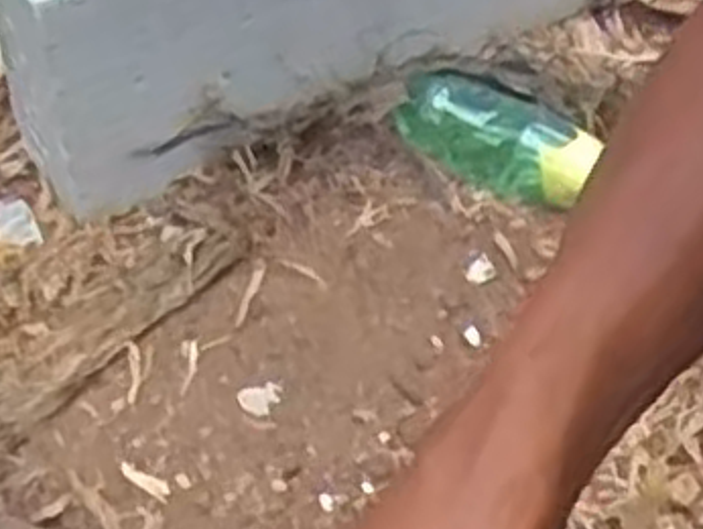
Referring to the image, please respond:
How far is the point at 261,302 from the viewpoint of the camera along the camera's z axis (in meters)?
0.812

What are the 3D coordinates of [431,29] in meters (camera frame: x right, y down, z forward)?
(0.055, -0.162, 0.910)

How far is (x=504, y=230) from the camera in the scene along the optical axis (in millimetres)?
822

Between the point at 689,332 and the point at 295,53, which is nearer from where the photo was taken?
the point at 689,332

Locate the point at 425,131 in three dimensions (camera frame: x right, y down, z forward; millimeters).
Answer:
(48, -87, 860)

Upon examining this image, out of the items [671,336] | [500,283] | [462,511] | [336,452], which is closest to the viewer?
[462,511]

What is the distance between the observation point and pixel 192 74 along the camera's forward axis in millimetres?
819

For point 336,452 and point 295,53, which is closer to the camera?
point 336,452

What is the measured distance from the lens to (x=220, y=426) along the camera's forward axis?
0.746 m

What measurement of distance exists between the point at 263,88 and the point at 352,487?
28.4 cm

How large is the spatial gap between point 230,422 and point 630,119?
0.417m

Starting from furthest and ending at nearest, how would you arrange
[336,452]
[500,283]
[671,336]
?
1. [500,283]
2. [336,452]
3. [671,336]

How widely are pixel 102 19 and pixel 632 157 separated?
1.483ft

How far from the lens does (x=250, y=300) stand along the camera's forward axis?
2.663ft

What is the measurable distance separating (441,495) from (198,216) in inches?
21.13

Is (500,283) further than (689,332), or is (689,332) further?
(500,283)

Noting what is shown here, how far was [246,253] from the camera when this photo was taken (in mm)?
825

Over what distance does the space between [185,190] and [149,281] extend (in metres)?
0.076

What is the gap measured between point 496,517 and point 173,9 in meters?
0.521

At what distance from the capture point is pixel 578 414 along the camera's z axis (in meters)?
0.332

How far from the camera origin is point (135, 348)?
77.9 cm

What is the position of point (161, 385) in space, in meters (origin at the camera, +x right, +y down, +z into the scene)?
(-0.108, 0.069, 0.767)

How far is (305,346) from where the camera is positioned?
788 millimetres
